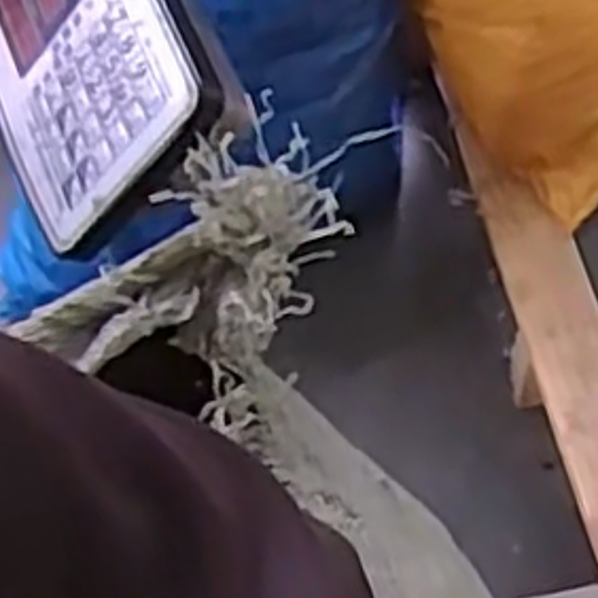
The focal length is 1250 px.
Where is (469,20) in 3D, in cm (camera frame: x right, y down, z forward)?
(16.7, -27.3, 125.3)

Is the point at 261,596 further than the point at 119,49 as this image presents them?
No

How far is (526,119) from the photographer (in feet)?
4.376

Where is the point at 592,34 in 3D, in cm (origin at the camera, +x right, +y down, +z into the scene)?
(28.7, -25.6, 124.6)

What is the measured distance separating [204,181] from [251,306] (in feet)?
0.175

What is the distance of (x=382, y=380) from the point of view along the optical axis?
145.4cm

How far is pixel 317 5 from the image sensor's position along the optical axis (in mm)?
1160

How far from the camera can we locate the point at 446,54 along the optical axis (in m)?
1.314

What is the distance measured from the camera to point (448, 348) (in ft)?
4.784

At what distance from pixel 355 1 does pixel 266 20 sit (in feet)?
0.382

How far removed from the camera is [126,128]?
75.5cm

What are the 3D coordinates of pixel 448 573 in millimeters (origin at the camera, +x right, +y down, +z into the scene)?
(60, 109, 492)

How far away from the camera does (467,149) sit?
144.4 cm

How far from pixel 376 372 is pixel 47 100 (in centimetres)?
72.7

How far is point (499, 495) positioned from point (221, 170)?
921 mm

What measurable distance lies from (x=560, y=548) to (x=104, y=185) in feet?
2.347

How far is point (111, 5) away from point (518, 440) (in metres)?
0.770

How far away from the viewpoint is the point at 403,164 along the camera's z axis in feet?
5.149

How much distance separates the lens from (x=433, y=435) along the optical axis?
1400 mm
